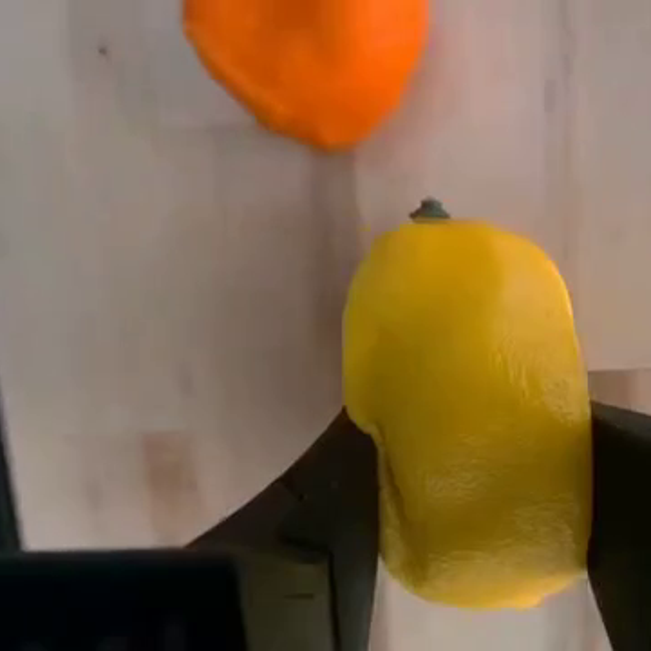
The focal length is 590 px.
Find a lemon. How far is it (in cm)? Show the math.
Position in the image: (465, 386)
Opposite edges: (467, 221), (467, 606)
Span in the image = 606 − 221 = 385 px
True span ≈ 5.9 cm
Distance from the camera = focal length × true span / span in the image = 590 × 5.9 / 385 = 9.0 cm
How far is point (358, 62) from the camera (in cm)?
9.4
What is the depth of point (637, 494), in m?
0.07
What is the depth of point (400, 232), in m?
0.10
